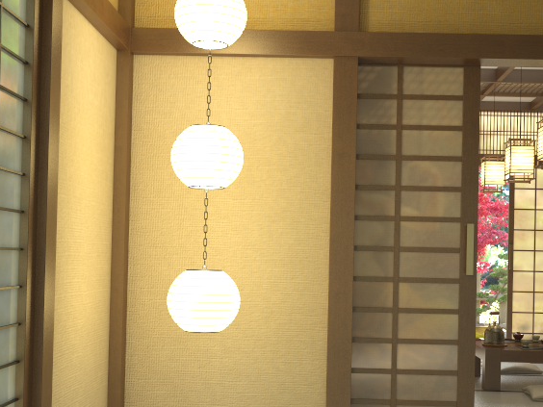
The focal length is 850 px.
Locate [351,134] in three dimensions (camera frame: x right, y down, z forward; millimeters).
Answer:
(460, -395, 4885)

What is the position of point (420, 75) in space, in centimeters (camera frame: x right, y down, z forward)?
(88, -76, 506)

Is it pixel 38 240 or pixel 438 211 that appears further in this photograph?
pixel 438 211

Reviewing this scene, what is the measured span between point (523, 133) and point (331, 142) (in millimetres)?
5914

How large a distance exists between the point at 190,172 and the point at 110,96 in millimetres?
931

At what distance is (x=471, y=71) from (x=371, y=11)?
69 centimetres

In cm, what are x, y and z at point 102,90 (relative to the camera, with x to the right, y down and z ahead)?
(-90, -60, 464)

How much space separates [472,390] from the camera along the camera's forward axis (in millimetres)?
4916

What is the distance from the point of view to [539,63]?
4940 mm

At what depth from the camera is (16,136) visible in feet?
11.2

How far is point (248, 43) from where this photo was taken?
4931mm

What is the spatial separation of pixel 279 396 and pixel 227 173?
1449mm

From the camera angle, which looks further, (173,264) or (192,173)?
(173,264)

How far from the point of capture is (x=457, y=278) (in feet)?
16.3

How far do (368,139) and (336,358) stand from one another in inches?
51.1

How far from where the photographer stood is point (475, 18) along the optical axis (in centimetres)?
494

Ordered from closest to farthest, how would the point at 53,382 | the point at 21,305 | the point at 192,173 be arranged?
the point at 21,305 < the point at 53,382 < the point at 192,173

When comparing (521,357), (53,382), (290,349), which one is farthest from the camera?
(521,357)

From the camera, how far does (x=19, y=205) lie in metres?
3.46

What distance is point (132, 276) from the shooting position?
16.2 feet

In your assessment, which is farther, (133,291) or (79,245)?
(133,291)

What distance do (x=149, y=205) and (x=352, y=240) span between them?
1.19 meters

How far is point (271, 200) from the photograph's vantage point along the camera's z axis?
494 cm
